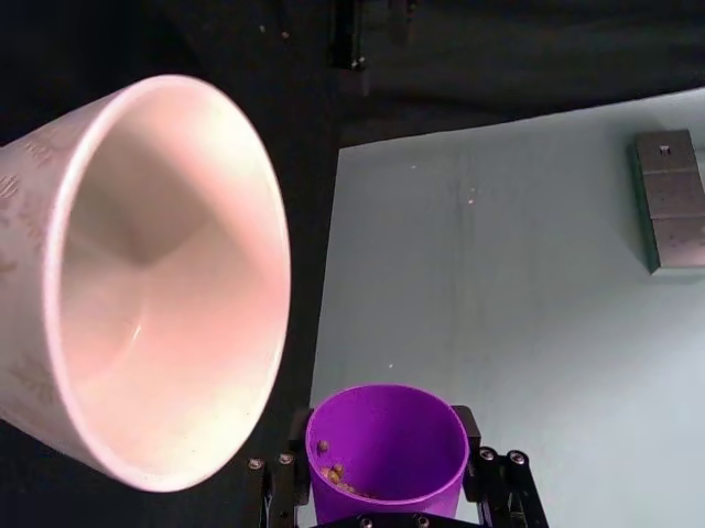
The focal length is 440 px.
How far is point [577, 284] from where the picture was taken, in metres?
0.732 m from the camera.
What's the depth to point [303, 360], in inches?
18.3 in, roughly.
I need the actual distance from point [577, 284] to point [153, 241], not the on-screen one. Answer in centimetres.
approx 71.3 cm
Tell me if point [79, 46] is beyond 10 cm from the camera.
Yes
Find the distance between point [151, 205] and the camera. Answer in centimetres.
Looks like 19.4 cm.
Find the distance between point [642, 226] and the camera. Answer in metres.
Maybe 0.743 m.
